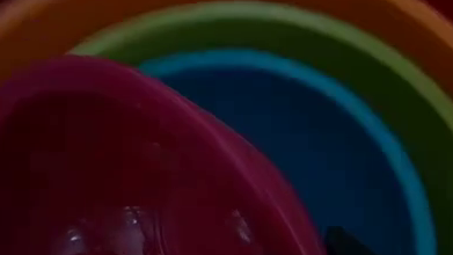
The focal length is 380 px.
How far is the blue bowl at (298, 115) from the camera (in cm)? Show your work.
Real size ≈ 11.8 cm
Edges: (213, 50), (435, 250)
Size in pixels = sqrt((435 - 213)^2 + (250 - 50)^2) = 299 px
Distance = focal length * real size / size in pixels = 380 * 11.8 / 299 = 15.0 cm
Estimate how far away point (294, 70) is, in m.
0.156
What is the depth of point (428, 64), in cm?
13.8
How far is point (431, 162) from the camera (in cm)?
14.0
